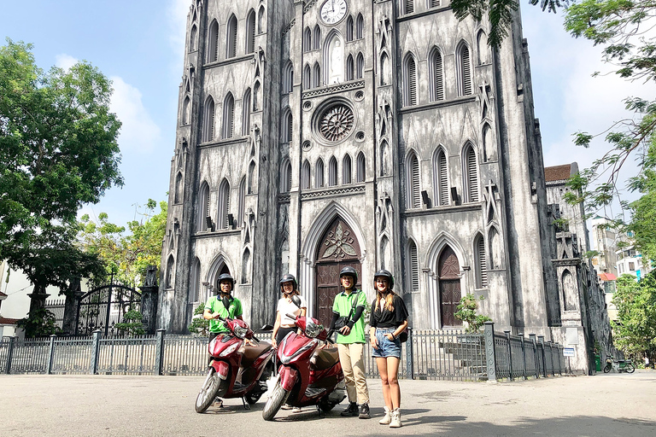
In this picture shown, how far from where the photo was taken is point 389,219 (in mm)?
22078

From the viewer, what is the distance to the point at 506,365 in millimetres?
13789

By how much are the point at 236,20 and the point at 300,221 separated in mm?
11994

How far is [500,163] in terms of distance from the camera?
2103 centimetres

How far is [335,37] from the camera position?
2622 centimetres

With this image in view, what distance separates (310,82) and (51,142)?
40.4 feet

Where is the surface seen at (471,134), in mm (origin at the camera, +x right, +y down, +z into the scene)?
(5875, -3455, 22234)

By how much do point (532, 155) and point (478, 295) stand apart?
21.4 ft

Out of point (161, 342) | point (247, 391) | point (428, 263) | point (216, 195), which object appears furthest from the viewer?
point (216, 195)

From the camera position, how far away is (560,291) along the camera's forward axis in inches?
820

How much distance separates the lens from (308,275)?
23969 millimetres

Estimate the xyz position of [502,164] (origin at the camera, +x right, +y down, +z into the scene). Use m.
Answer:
(6.88, -2.14, 21.31)

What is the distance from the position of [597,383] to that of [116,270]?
93.6 ft

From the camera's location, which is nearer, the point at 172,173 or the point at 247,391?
the point at 247,391

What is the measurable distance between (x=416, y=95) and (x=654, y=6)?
16239 mm

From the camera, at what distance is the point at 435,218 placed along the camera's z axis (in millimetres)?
22141

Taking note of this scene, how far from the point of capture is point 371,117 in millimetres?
23844

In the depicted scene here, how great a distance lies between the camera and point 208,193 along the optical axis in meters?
26.9

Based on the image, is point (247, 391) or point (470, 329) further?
point (470, 329)

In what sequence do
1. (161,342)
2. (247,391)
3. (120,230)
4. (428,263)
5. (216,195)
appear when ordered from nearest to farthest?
(247,391)
(161,342)
(428,263)
(216,195)
(120,230)

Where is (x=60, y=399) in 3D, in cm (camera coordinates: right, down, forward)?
(-415, 280, 840)

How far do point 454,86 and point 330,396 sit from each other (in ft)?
61.8

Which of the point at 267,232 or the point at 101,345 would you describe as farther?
the point at 267,232
